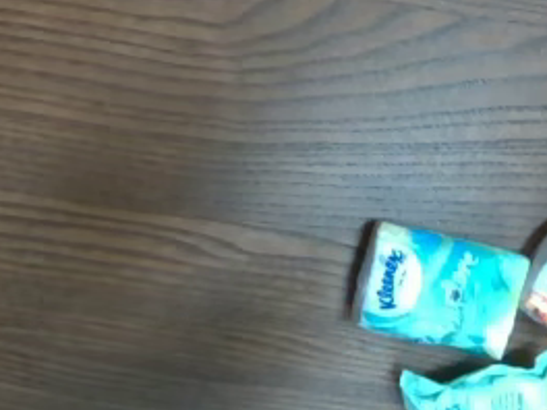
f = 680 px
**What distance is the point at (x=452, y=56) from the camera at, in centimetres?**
about 34.1 cm

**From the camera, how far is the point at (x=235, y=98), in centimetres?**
about 34.0 cm

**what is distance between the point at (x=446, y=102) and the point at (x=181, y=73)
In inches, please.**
about 5.3 in

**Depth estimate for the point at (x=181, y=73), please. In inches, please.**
about 13.4 in

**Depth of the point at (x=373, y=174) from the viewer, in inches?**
about 13.4 in

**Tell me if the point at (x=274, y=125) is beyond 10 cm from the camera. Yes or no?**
yes

